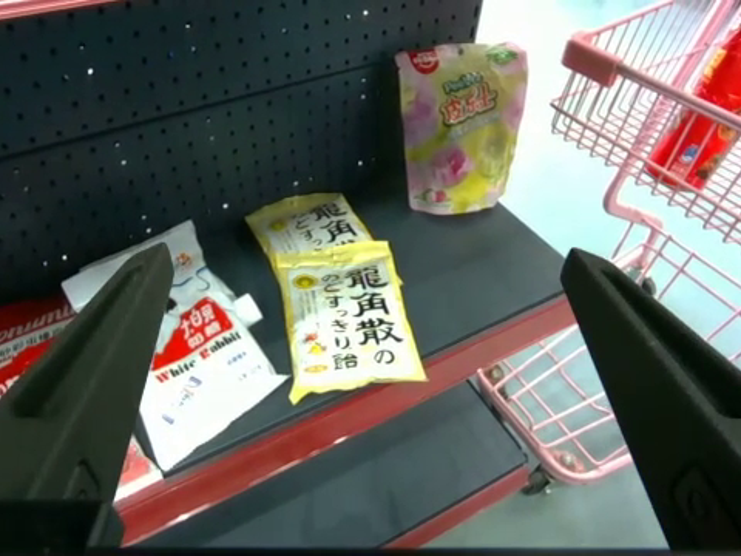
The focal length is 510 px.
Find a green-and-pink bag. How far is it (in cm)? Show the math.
Pixel: (460, 124)
Opposite edges: (459, 44), (474, 210)
Apparent size = sqrt((474 - 459)^2 + (210 - 44)^2) = 167 px
Real size ≈ 20.0 cm
Depth = focal length * real size / apparent size = 510 * 20.0 / 167 = 61.1 cm
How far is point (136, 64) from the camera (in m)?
0.486
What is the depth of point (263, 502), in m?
0.799
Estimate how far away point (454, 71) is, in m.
0.594
